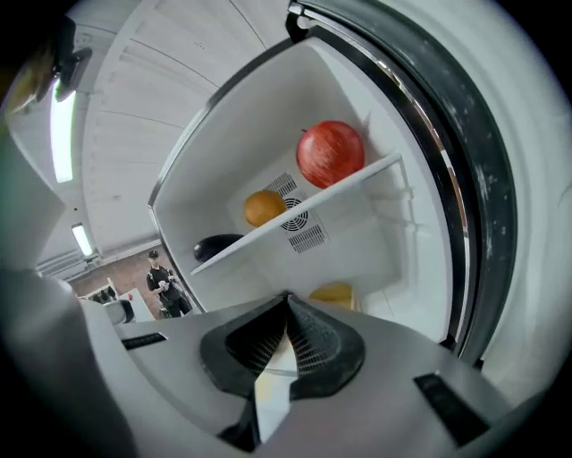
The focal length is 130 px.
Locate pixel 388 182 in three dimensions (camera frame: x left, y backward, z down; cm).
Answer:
(-12.4, -13.6, -5.7)

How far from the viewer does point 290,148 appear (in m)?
0.29

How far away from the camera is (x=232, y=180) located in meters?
0.30

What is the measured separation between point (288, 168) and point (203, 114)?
0.22 meters

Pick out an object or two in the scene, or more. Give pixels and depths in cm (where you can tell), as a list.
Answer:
- yellow container (332, 293)
- dark aubergine (220, 247)
- person (165, 282)
- red apple (329, 154): 11.6 cm

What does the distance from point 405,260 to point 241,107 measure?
342mm

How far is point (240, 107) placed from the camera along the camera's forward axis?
132mm

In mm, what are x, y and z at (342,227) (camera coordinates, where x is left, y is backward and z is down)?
(-131, -301, -3)

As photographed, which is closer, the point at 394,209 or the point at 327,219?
the point at 394,209

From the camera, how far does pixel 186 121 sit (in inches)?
48.38

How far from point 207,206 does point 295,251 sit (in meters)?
0.26

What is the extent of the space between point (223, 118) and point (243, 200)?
0.805ft

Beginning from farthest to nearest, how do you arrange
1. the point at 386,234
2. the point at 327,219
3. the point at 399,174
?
the point at 327,219
the point at 386,234
the point at 399,174

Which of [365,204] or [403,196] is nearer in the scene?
[403,196]

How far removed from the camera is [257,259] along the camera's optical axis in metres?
0.40

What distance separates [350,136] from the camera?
112 millimetres

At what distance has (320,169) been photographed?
128 millimetres

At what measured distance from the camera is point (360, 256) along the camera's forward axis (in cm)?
29.8
